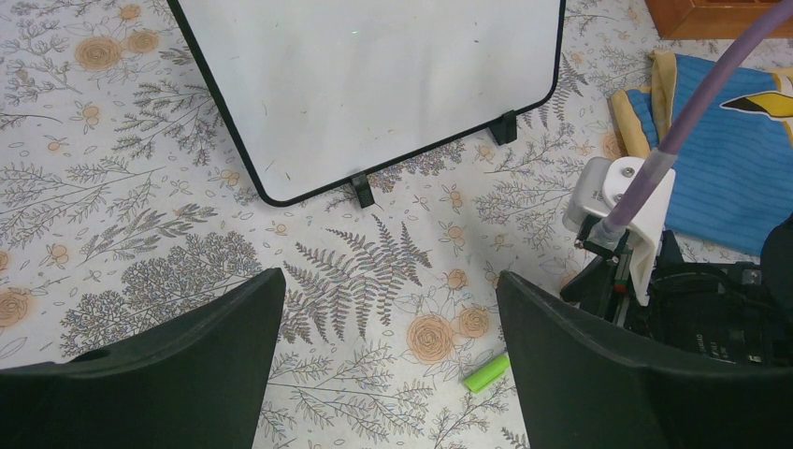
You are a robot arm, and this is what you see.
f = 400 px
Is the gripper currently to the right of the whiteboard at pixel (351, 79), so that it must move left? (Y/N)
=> Y
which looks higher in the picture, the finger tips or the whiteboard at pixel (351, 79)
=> The whiteboard at pixel (351, 79)
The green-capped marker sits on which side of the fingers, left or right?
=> Right
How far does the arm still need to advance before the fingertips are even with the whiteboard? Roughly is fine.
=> 20 cm
